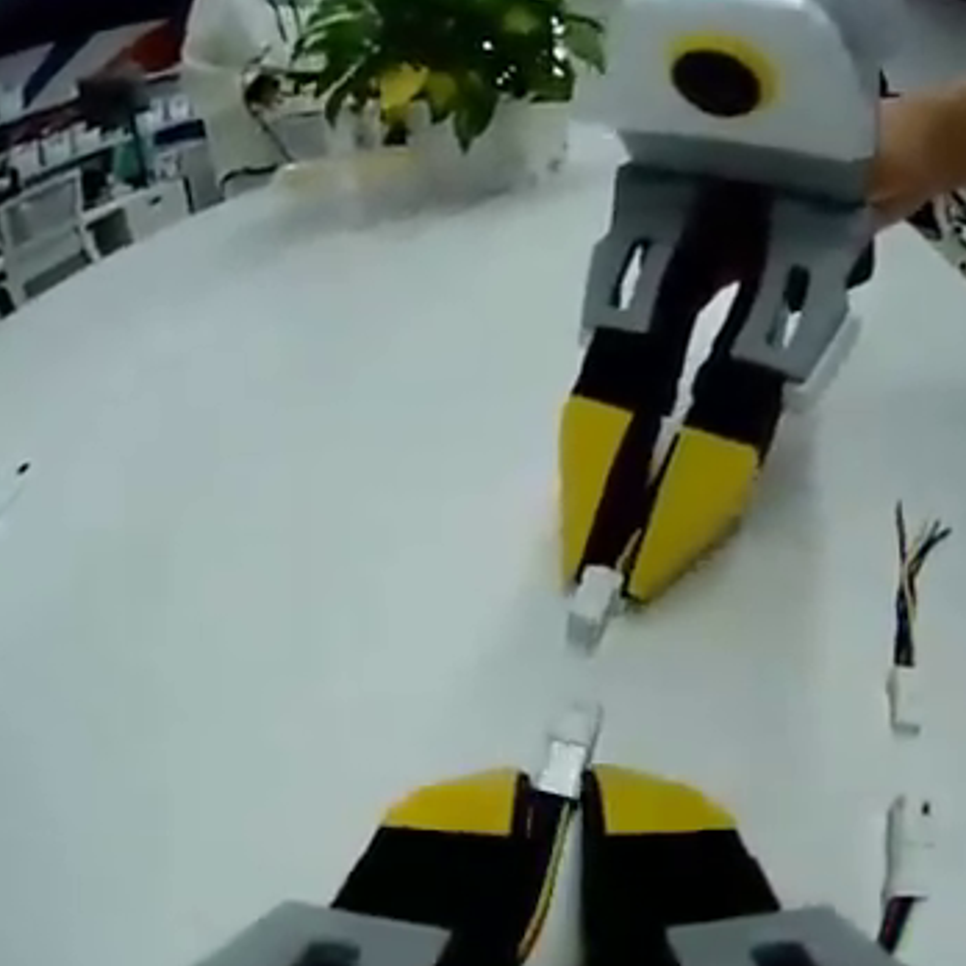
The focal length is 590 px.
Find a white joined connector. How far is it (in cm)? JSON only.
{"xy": [598, 598], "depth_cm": 15.1}
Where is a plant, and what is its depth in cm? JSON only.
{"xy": [406, 37], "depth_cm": 44.5}
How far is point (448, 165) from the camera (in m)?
0.559
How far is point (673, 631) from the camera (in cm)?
15.7
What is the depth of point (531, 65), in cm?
51.0
